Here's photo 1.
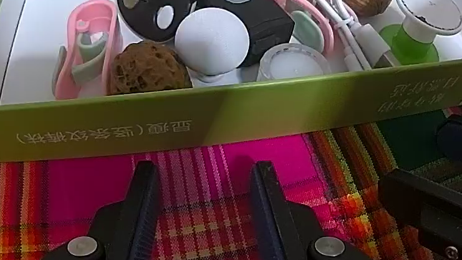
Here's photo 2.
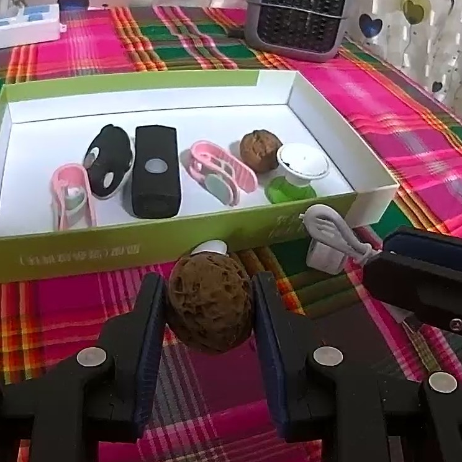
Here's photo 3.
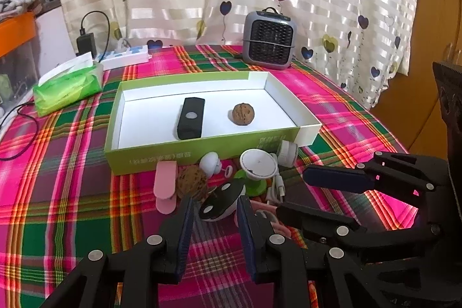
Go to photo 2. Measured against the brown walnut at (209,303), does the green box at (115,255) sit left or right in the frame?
left
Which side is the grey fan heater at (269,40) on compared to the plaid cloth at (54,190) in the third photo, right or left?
right
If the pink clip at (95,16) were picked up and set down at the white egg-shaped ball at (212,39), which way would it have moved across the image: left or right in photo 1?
right
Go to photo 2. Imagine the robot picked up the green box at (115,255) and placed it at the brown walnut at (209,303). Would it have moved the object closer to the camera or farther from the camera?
closer
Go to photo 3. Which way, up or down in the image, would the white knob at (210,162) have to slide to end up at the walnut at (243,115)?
up
